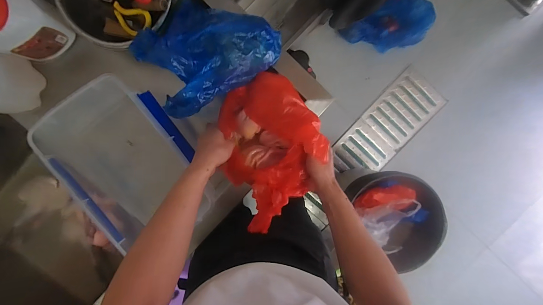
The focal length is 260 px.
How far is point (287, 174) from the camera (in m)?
0.508
